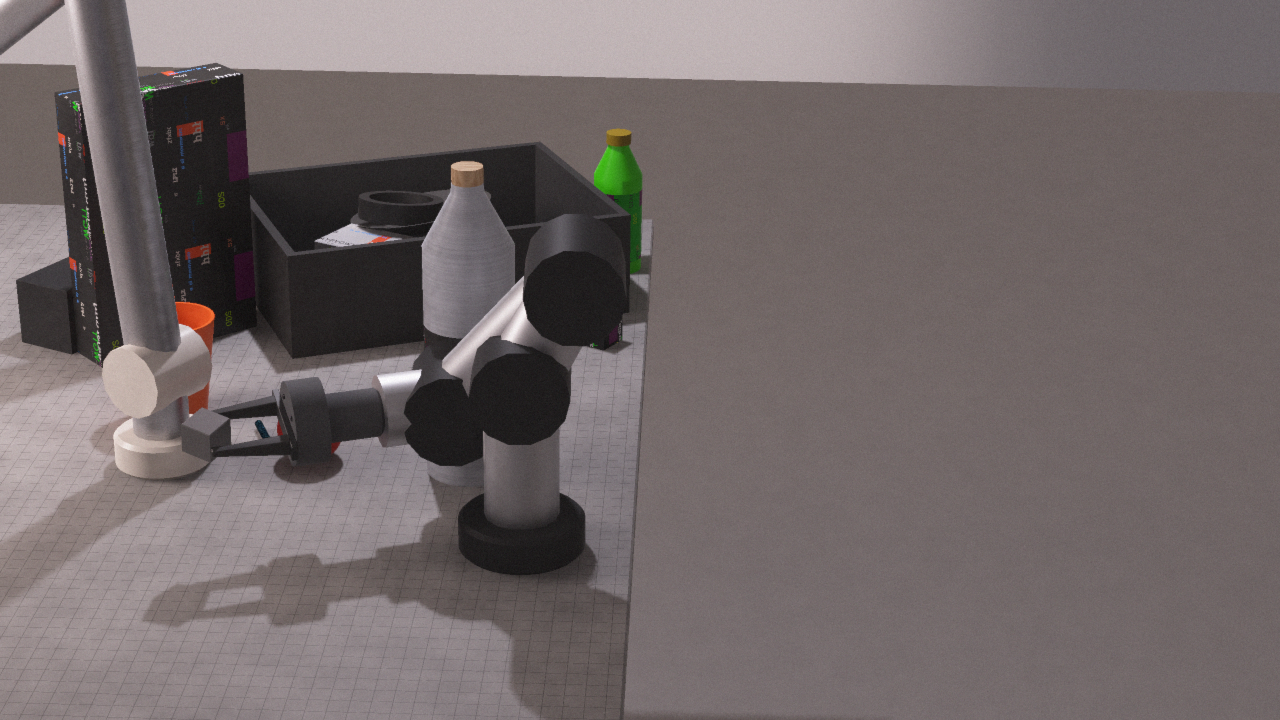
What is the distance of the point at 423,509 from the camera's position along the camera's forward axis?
208.0cm

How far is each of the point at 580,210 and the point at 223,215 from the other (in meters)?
0.442

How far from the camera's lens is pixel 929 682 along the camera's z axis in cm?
360.2

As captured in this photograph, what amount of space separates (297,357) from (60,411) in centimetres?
27.0

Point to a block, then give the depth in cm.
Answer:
(205,433), 194.0 cm

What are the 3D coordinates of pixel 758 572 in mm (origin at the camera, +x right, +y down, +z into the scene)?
(213, 382, 3941)

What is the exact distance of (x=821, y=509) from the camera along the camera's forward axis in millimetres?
4177

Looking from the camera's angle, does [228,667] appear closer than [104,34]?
Yes

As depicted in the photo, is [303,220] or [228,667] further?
[303,220]

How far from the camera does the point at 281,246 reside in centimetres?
239.3

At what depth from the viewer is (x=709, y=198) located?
587.0cm

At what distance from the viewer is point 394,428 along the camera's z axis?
198.7cm

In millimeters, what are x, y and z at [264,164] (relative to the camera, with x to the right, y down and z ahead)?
(-1040, -541, 6078)

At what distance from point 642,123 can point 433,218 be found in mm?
3983

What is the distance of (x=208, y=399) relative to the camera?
2307 millimetres

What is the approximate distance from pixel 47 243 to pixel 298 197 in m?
0.341

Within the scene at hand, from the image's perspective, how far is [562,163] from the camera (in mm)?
2682

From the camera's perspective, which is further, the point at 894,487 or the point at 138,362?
the point at 894,487
